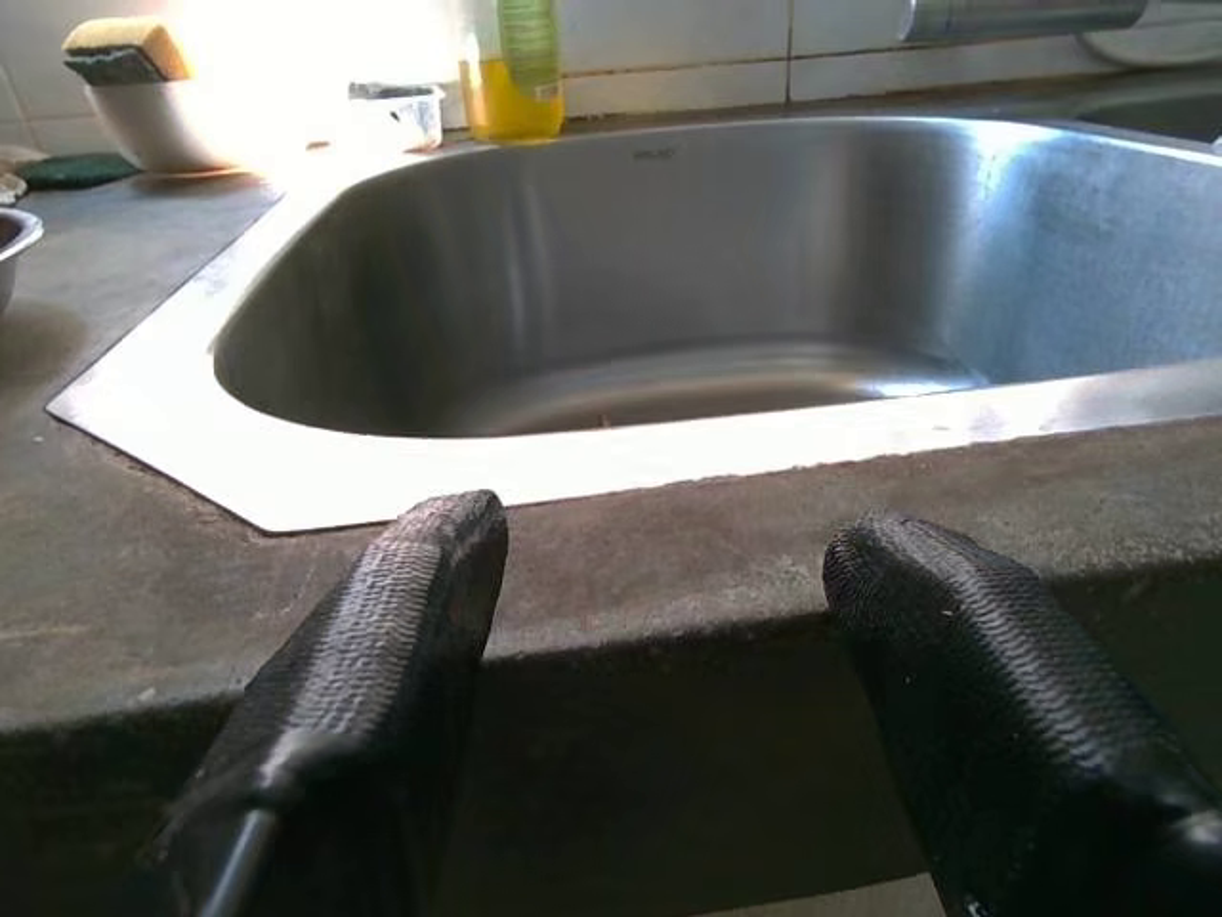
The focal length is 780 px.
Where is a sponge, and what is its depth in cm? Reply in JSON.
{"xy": [125, 48], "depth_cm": 44.1}
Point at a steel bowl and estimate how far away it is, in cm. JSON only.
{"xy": [20, 228], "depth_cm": 25.5}
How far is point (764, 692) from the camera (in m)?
0.12
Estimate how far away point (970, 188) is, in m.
0.52
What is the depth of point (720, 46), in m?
0.60
